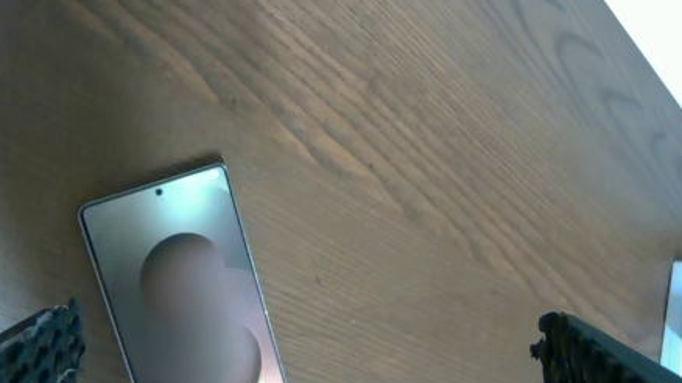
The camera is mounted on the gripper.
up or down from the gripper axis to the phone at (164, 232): down
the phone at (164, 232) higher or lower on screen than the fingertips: higher
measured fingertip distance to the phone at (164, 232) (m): 0.178
